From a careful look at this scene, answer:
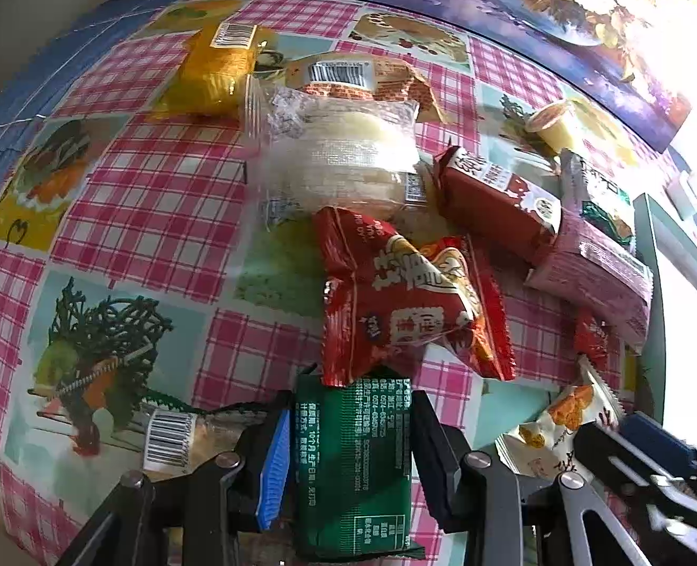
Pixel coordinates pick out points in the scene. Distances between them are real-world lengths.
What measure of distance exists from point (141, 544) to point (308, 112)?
0.157 metres

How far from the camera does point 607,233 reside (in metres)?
0.171

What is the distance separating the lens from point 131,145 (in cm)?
16.2

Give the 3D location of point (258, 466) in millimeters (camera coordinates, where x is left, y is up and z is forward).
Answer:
(23, -46, 70)

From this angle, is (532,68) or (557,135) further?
(532,68)

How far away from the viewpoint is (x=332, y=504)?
0.292ft

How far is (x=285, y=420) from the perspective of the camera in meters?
0.093

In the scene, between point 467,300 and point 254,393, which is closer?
point 467,300

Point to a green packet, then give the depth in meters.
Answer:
(353, 461), 0.095 meters

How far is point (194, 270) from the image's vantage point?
139 millimetres

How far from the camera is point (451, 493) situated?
0.064m

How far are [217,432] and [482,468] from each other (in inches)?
3.42

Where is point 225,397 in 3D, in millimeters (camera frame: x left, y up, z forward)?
(51, -46, 121)

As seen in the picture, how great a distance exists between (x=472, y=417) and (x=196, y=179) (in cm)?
18.4

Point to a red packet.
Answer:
[393,303]

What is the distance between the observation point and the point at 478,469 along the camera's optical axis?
66 millimetres

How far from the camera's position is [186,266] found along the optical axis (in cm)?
13.9

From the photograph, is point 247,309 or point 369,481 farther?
point 247,309

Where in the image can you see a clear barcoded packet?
(175, 437)

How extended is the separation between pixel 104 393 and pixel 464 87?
31.8cm
